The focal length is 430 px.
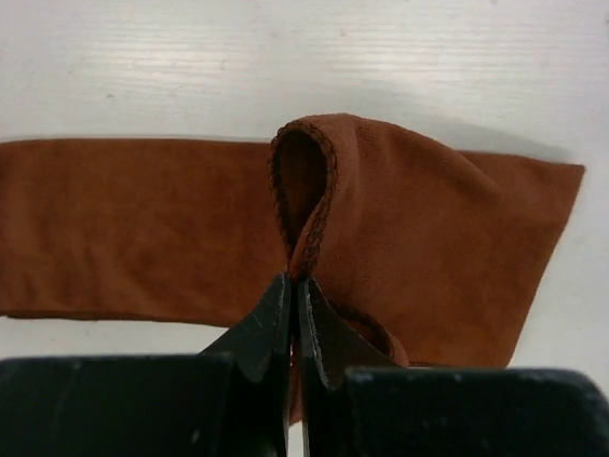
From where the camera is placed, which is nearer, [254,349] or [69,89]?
[254,349]

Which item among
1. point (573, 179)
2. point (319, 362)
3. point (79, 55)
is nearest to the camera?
point (319, 362)

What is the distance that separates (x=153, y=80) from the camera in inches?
11.47

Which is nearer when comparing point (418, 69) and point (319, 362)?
point (319, 362)

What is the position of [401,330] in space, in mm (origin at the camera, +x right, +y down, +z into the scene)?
(67, 70, 294)

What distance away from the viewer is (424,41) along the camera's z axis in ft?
0.861

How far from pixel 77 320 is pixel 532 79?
0.390 meters

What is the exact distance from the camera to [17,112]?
0.311 metres

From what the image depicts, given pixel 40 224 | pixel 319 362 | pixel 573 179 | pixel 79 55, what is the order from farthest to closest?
pixel 40 224
pixel 79 55
pixel 573 179
pixel 319 362

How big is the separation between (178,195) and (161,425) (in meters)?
0.288

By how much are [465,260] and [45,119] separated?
1.043 ft

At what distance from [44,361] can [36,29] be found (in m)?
0.340

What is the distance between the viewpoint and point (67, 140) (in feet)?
1.015

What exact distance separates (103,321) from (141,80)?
7.91 inches

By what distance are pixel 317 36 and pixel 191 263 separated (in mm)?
181

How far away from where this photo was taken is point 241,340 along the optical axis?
8.7 centimetres

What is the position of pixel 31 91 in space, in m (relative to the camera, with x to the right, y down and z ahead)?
(-0.199, -0.100, 0.305)

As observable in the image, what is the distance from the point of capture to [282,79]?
28.0cm

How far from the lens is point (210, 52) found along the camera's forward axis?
0.281 m

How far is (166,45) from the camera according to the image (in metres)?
0.283

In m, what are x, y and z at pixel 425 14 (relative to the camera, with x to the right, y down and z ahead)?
(0.074, -0.130, 0.258)

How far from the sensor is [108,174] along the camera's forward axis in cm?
30.7

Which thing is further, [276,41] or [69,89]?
[69,89]
